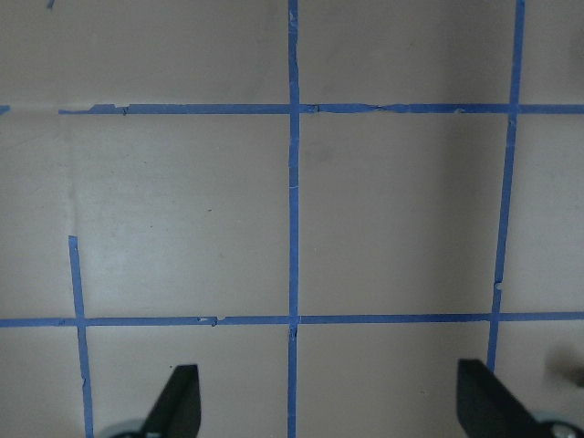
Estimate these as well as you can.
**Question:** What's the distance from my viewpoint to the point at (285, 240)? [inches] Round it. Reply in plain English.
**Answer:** The camera is separated from the point at (285, 240) by 19 inches.

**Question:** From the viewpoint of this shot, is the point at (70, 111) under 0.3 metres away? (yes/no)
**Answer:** no

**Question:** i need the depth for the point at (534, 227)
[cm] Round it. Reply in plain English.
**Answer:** The estimated depth of the point at (534, 227) from the camera is 48 centimetres.

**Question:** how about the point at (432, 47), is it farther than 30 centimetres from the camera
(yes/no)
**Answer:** yes

